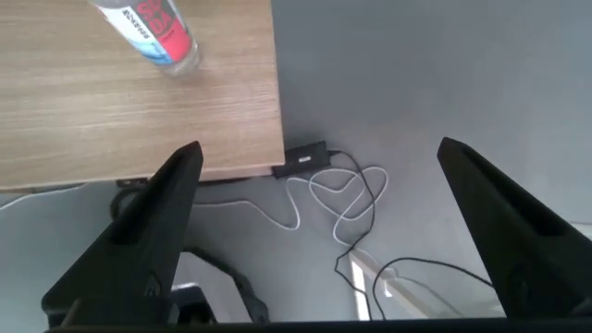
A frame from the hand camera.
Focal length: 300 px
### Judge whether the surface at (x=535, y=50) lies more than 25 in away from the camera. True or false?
True.

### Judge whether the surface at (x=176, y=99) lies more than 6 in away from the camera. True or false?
True.

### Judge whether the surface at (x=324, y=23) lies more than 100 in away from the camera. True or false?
False.

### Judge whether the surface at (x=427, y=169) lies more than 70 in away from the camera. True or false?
False.

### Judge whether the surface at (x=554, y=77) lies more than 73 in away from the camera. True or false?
False.

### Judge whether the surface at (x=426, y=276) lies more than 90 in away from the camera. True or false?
False.

